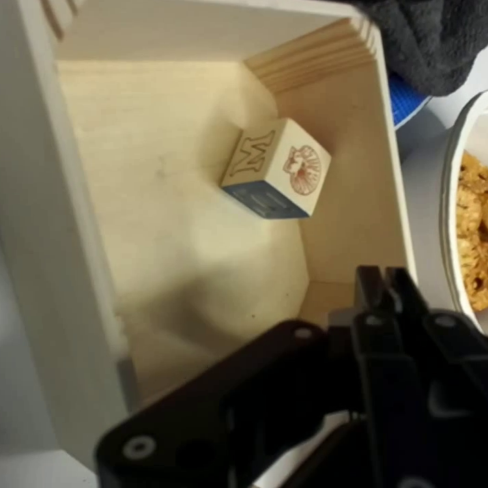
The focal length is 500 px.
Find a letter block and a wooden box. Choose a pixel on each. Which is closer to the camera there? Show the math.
Letter block: at (274, 170), depth ≈ 19.3 cm
Wooden box: at (80, 222), depth ≈ 11.3 cm
Compare the depths: 11.3 < 19.3
Answer: wooden box
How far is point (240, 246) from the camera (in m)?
0.22
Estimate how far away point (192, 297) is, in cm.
20.2
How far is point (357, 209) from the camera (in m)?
0.22
